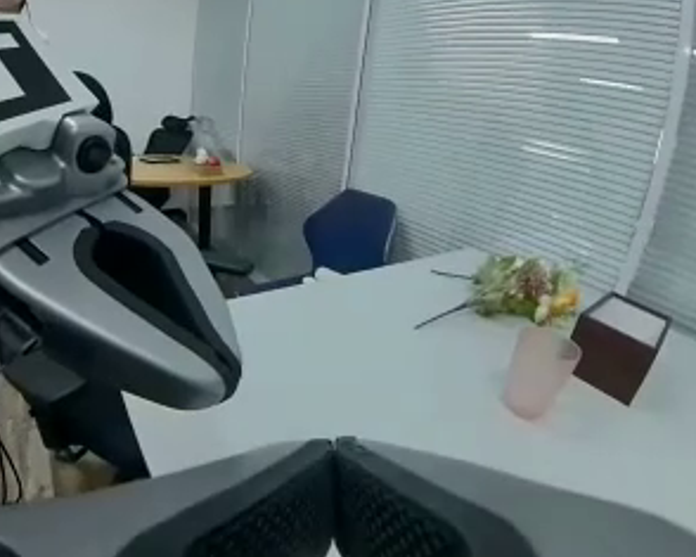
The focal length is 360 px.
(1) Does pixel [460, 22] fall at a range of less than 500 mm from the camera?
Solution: nope
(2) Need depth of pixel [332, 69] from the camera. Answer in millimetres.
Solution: 1415
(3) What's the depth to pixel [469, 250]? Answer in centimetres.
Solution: 103.8
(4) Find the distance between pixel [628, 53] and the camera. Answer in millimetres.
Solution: 653
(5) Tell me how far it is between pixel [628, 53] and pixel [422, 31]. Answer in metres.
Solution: 0.659
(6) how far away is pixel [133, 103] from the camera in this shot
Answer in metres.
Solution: 2.486
